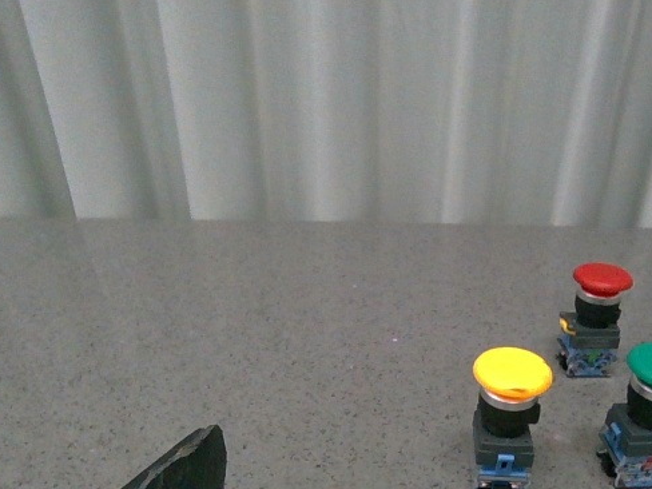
Input: How far forward is the yellow button at [508, 420], measured from the fingertips along where the gripper points?
[1] 7 centimetres [2] 13 centimetres
Output: 2
Input: You're trying to reach the yellow button at [508, 420]. Move left or right?
[1] right [2] left
Output: 1
